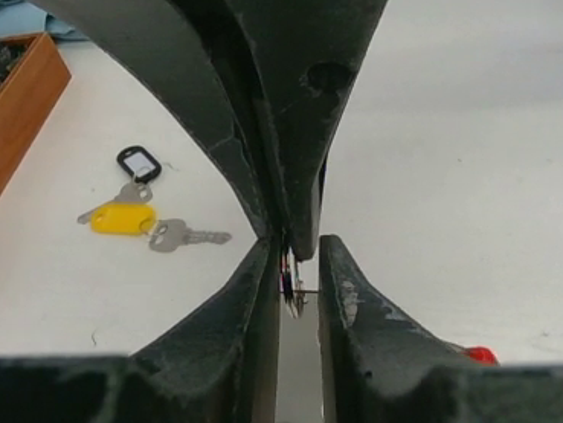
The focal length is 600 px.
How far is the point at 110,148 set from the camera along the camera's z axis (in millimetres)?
458

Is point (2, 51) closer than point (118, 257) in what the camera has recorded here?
No

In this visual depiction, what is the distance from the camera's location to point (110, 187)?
429 millimetres

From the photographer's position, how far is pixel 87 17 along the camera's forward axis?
77mm

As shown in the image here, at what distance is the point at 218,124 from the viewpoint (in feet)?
0.357

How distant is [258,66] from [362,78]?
371mm

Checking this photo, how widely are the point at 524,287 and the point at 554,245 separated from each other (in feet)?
0.109

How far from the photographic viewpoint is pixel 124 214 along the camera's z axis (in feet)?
1.320

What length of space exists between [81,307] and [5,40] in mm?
280

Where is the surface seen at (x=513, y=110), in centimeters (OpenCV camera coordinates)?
(15.6, -6.8, 38.9)

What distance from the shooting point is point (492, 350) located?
287 mm

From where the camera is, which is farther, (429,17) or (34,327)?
(429,17)

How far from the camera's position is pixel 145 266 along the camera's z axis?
373 mm

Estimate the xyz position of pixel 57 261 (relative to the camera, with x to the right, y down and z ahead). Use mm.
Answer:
(-144, 32, 392)

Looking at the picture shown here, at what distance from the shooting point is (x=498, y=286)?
309mm

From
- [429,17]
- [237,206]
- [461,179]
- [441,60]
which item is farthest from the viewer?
[429,17]

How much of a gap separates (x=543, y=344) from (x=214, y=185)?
226 millimetres
